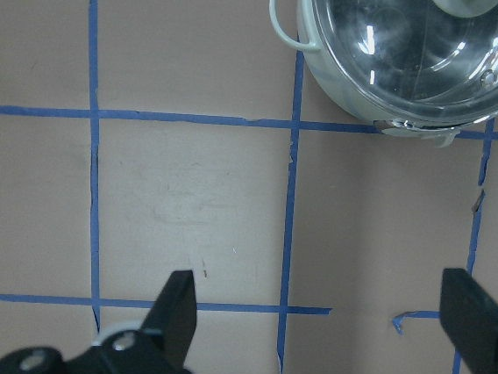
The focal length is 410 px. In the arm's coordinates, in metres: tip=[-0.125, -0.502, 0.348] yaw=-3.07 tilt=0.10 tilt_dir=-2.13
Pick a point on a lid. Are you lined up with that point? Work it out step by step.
Lid: at (431, 66)
Spot straight below the gripper: (287, 177)
Gap right in the picture ≈ 0.156 m
Gap up in the picture ≈ 0.124 m
Picture right, in the arm's axes = (cos(yaw), sin(yaw)) = (cos(-3.07), sin(-3.07)) = (-0.997, -0.072)
Picture up, in the arm's axes = (-sin(yaw), cos(yaw)) = (0.072, -0.997)
Move = gap right × picture right + gap up × picture up = 0.156 × (-0.997, -0.072) + 0.124 × (0.072, -0.997) = (-0.147, -0.135) m
Target = tip + move = (-0.125, -0.502) + (-0.147, -0.135) = (-0.272, -0.637) m
Distance to move = √((-0.147)² + (-0.135)²) = 0.200 m
Lined up (within 0.02 m)? 0.200 ≥ 0.02, so no
